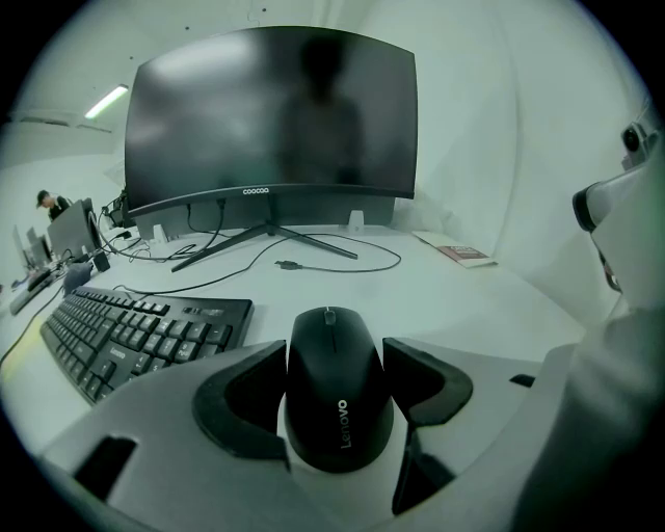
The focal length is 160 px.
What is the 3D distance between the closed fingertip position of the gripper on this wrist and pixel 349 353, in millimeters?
18

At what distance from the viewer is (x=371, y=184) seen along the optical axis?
26.8cm

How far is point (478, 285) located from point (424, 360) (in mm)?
244

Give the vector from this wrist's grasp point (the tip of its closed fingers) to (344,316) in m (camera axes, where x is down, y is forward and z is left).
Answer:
(-0.014, 0.005, 0.000)

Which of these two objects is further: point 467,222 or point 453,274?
point 467,222

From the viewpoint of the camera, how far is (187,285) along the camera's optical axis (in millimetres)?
173

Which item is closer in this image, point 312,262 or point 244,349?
point 244,349

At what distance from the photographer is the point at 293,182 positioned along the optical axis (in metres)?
0.24

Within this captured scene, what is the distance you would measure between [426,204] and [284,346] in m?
0.53

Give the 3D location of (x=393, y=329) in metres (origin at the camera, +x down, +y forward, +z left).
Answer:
(0.062, 0.139, -0.057)

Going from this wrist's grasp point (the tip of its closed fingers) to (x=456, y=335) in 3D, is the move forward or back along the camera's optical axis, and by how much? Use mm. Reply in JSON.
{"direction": "forward", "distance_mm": 19}

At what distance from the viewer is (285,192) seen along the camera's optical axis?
0.24 metres

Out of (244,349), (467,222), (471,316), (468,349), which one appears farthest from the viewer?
(467,222)

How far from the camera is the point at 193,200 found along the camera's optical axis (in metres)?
0.21

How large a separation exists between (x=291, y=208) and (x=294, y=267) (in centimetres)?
20.5

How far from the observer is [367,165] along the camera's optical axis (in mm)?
252

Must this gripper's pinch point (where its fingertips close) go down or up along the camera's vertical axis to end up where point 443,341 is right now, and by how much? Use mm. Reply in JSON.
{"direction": "down", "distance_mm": 20}

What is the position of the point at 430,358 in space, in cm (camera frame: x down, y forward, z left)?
(4.5, 6.1, -4.6)

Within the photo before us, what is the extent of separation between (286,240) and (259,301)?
7.38 inches

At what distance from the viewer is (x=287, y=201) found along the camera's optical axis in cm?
35.3

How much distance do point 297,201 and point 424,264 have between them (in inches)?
12.22

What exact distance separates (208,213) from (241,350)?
40.3cm

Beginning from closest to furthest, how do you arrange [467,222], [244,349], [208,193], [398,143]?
[244,349]
[208,193]
[398,143]
[467,222]

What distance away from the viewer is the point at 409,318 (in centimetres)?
15.2

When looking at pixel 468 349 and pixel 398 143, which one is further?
pixel 398 143

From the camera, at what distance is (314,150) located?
0.22 metres

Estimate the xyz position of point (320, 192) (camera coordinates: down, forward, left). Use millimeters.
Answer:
(-126, 257, 23)
